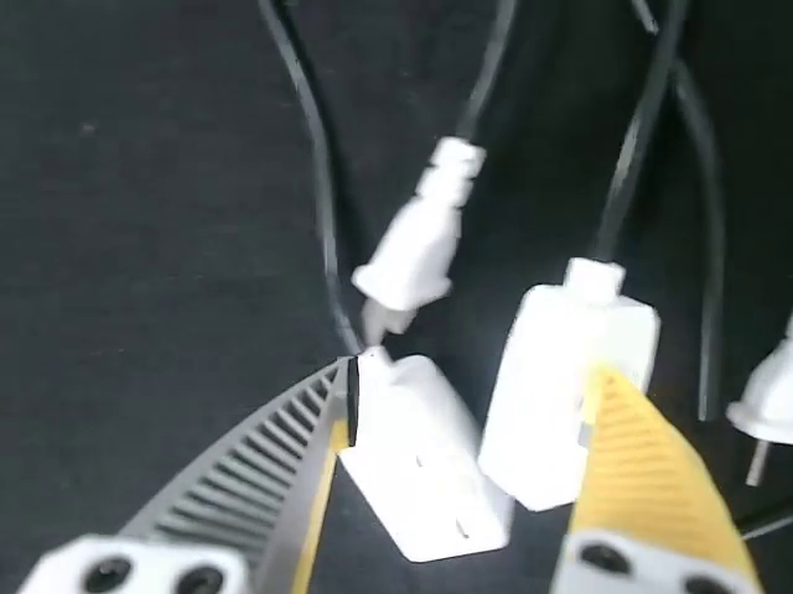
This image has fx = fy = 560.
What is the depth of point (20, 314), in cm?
15.7
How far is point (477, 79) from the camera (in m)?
0.13
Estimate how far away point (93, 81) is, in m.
0.14
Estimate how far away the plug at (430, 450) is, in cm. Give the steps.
Real size: about 3.2 cm
Opposite edges: (362, 494), (474, 423)
Size in the image = sqrt((474 - 362)^2 + (494 - 423)^2) = 133 px
Depth = focal length * real size / size in the image = 560 * 3.2 / 133 = 13.5 cm
